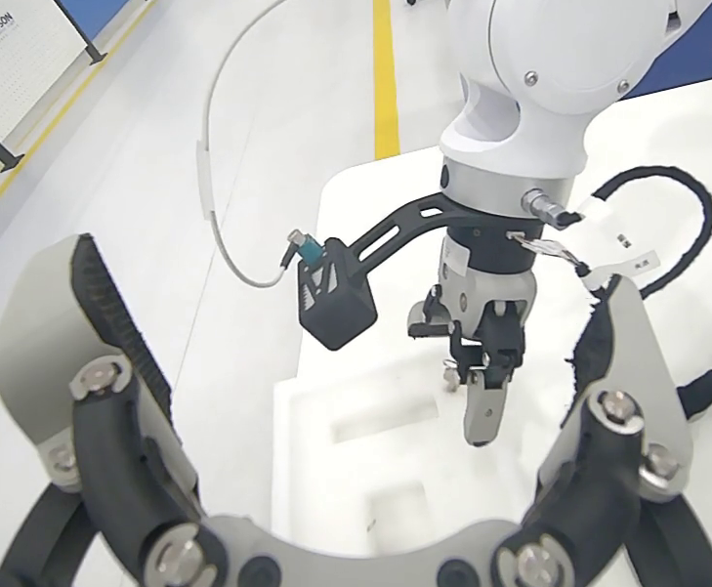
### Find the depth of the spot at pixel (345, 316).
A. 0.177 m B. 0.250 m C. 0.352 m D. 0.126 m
B. 0.250 m

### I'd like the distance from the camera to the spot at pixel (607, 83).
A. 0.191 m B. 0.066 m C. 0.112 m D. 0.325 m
A. 0.191 m

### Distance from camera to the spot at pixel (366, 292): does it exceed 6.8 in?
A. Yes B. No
A. Yes

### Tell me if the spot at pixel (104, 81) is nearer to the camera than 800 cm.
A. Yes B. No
A. Yes

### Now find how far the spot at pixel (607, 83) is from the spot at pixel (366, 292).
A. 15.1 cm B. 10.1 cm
A. 15.1 cm

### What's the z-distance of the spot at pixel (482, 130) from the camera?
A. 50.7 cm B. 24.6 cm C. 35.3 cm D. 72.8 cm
B. 24.6 cm

